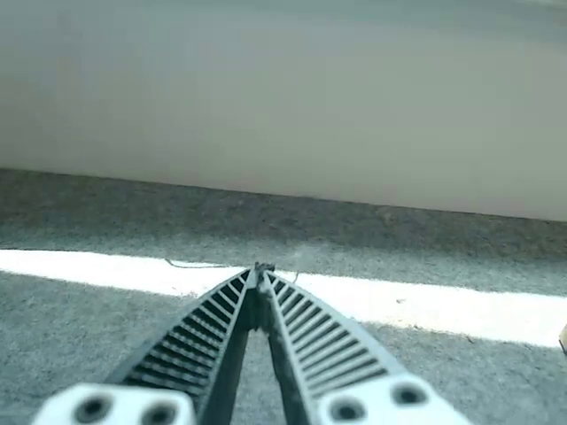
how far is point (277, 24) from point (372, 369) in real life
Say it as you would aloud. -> Thirty-nine centimetres
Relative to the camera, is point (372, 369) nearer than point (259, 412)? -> Yes
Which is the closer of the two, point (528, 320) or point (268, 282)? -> Point (268, 282)
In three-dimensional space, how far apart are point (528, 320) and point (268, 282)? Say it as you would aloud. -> Thirty-three centimetres
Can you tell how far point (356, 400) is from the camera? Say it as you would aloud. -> Seven centimetres
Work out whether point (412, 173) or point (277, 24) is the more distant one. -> Point (412, 173)
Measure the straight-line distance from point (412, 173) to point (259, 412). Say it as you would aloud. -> Thirty-four centimetres
